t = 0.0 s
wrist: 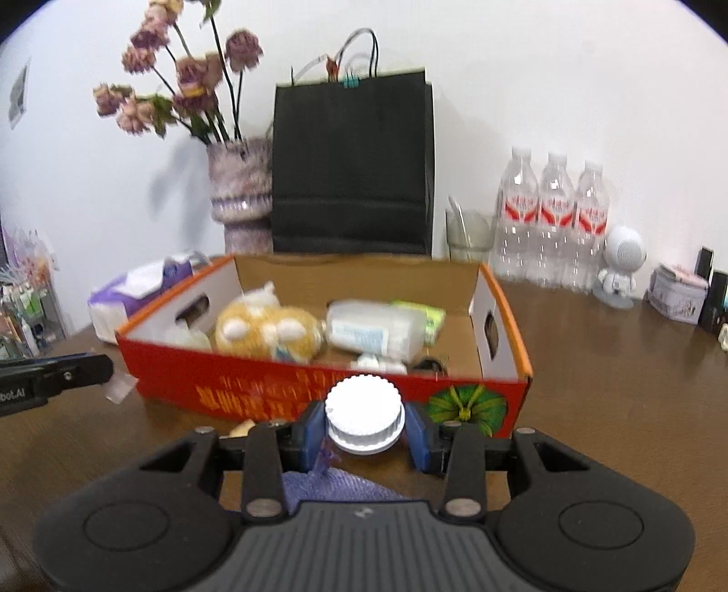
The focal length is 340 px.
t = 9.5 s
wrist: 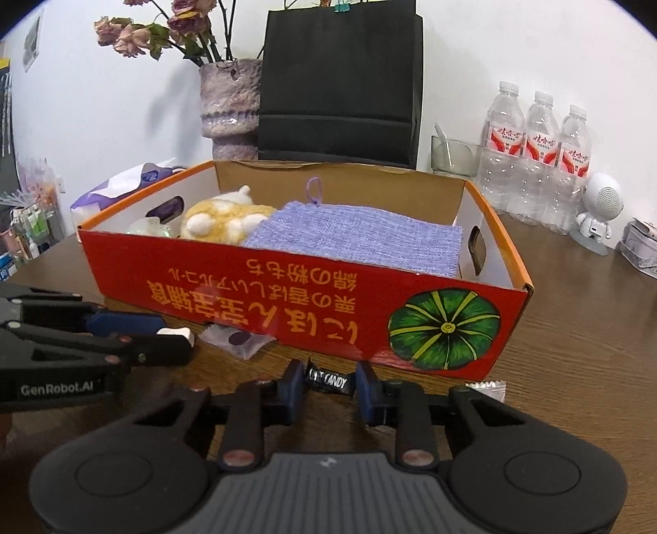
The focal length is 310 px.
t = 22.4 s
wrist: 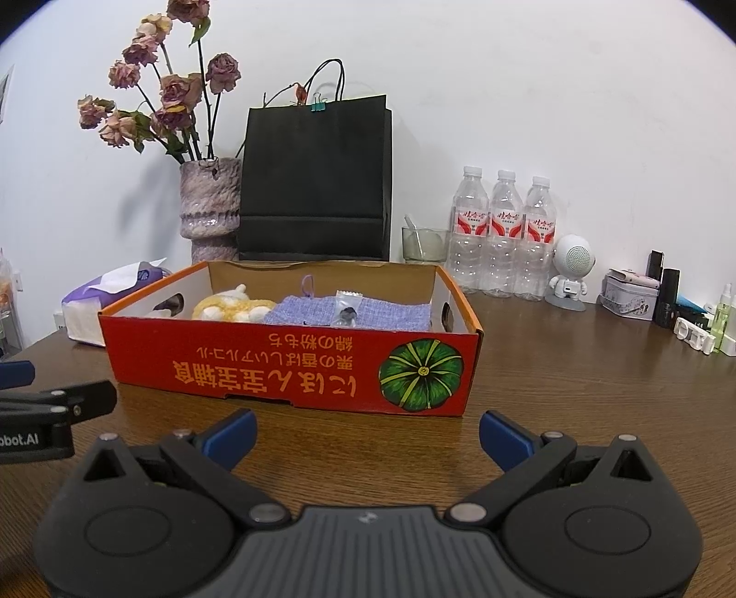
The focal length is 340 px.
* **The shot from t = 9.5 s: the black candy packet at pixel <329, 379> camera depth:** 15.4 cm
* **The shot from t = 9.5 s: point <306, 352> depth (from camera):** 19.0 cm
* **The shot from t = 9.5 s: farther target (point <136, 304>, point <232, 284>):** point <136, 304>
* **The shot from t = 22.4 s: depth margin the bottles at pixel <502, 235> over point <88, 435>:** 34.8 cm
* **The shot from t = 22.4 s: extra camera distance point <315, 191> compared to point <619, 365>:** 17.8 cm
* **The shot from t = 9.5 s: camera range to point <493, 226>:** 20.2 cm
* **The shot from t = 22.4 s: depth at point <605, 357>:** 35.9 cm
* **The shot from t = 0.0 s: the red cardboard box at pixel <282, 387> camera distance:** 22.1 cm
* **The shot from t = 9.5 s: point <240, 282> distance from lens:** 16.9 cm
